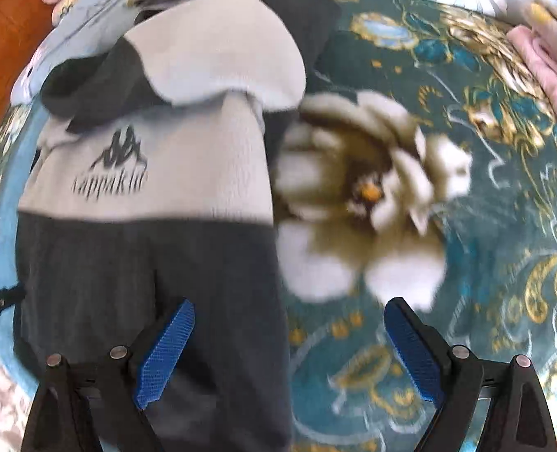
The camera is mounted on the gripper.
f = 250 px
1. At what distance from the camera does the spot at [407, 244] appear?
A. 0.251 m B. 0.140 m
B. 0.140 m
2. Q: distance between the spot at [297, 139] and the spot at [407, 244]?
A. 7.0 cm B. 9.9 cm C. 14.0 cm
B. 9.9 cm
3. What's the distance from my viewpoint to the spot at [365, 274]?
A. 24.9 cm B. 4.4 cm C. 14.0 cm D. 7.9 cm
C. 14.0 cm
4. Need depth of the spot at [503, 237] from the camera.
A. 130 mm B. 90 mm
A. 130 mm
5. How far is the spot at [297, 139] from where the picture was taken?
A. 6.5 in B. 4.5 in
A. 6.5 in
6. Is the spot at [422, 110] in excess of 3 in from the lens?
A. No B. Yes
B. Yes
